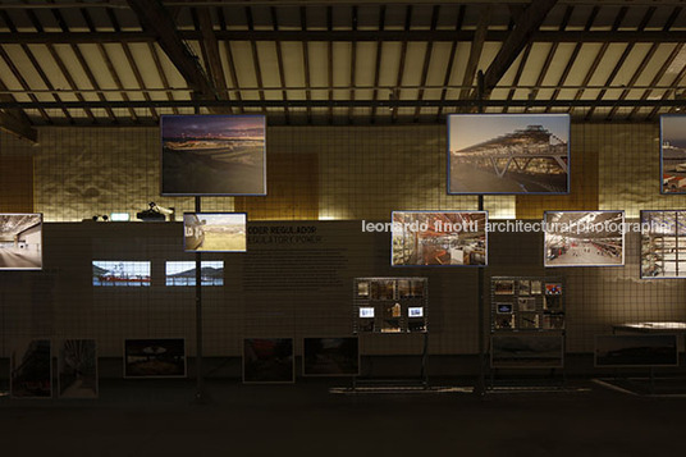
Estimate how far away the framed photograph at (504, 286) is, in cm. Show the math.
Edge pixels: (492, 287), (514, 287)
Physical size ≈ 32.2 cm
Apparent size = 514 − 492 = 22 px
Focal length ≈ 440 px
Distance = focal length × physical size ÷ apparent size = 440 × 32.2 ÷ 22 = 644.0 cm
